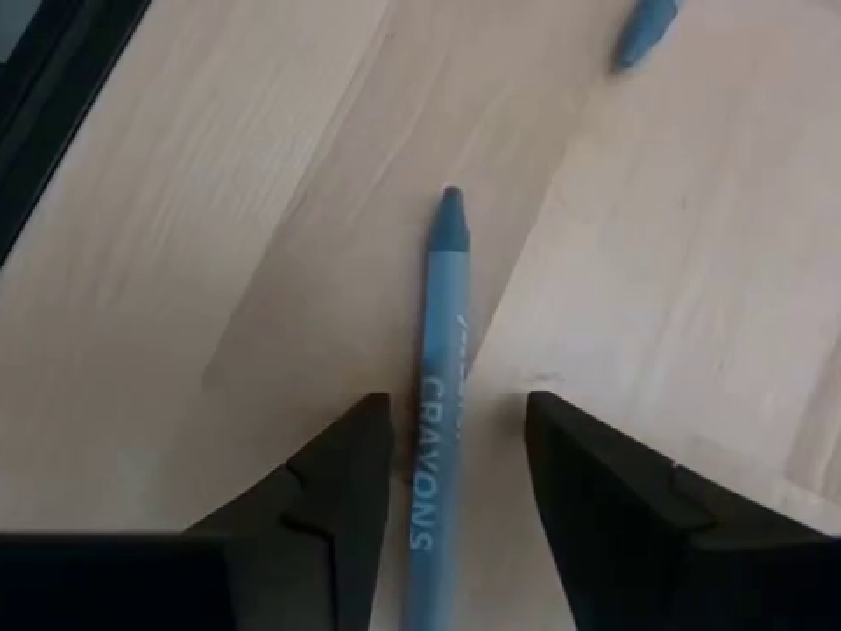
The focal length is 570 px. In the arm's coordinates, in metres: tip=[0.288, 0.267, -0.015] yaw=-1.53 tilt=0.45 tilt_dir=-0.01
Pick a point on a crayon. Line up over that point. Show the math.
Crayon: at (438, 379)
Where the gripper would land: (454, 415)
Gap right in the image ≈ -0.005 m
Gap up in the image ≈ 0.007 m
Image right, in the arm's axes = (cos(yaw), sin(yaw)) = (cos(-1.53), sin(-1.53)) = (0.041, -0.999)
Image up, in the arm's axes = (-sin(yaw), cos(yaw)) = (0.999, 0.041)
Move = gap right × image right + gap up × image up = -0.005 × (0.041, -0.999) + 0.007 × (0.999, 0.041) = (0.007, 0.005) m
New position = tip + move = (0.288, 0.267) + (0.007, 0.005) = (0.295, 0.272) m
Distance to move = √(0.007² + 0.005²) = 0.009 m
Lined up already (within 0.02 m)? 0.009 < 0.02, so yes
